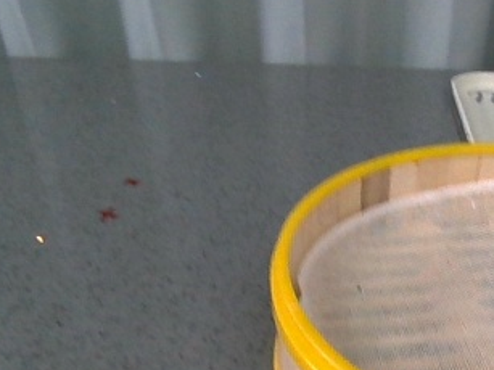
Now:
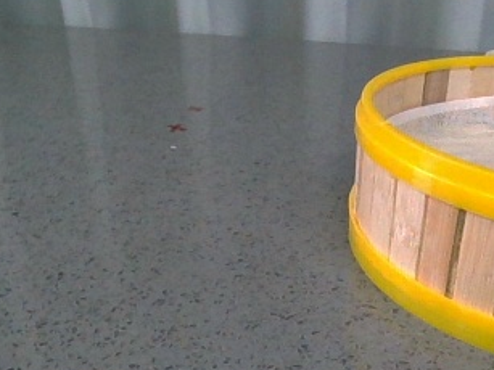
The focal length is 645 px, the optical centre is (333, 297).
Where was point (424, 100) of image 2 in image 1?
[363, 204]
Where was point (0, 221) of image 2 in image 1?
out of view
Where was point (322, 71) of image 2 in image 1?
[276, 110]
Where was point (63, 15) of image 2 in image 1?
[3, 42]
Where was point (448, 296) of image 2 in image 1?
out of view
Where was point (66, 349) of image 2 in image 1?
out of view
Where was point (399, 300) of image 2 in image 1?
out of view
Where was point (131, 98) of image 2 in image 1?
[64, 168]
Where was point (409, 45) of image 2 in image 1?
[373, 64]
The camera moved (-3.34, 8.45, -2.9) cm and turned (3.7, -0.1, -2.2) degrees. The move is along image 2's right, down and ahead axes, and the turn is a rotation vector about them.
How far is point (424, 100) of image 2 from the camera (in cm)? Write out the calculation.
Same point in image 1: (363, 204)
Lens distortion: small
With the camera's turn undone = (363, 204) rotated by (-3.7, 0.1, 2.2) degrees = (367, 247)
Shift in y = 247 - 100 = 147 px
Pixels from centre = 247 - 297 = -50 px
Depth = (focal length * move down - pixels from centre * move ahead) / shift = (645 * 8.45 - (-50) * (-2.9)) / 147 = (5450.25 - 145) / 147 = 5305.25 / 147 = 36.1 cm
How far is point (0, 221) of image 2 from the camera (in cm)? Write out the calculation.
Same point in image 1: out of view, so can't triangulate
Estimated depth ~ 31.3 cm
